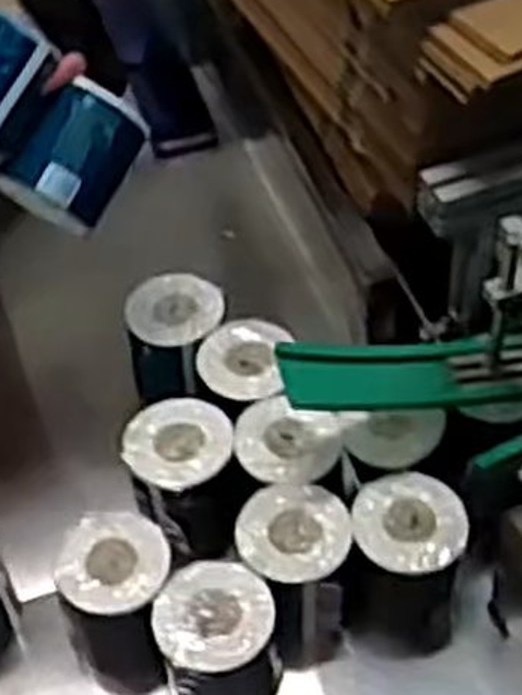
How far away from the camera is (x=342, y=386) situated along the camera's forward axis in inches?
36.68

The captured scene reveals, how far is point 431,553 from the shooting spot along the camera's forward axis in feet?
3.129

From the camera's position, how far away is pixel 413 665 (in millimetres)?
1169

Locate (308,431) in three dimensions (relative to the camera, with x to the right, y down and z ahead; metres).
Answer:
(0.041, 0.073, 1.032)

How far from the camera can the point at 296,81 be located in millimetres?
1190

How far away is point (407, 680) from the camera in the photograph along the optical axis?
46.88 inches

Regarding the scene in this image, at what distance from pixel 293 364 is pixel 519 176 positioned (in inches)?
9.06

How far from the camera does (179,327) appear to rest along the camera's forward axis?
1.110 metres

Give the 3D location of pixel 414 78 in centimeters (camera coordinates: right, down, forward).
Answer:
(12.0, -21.0, 92.5)

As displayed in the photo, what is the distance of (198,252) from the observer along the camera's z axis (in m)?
1.455

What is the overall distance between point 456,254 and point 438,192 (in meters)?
0.102

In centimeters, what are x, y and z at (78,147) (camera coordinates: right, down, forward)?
(-14.6, -16.0, 95.2)

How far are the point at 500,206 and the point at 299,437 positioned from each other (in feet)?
0.853

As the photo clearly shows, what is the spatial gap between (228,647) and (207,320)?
1.066 feet

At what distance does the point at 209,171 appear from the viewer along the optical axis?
1.444 meters

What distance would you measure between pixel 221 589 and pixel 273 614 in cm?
5.2

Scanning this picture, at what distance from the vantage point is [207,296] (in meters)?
1.122

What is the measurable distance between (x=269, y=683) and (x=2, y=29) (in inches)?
22.56
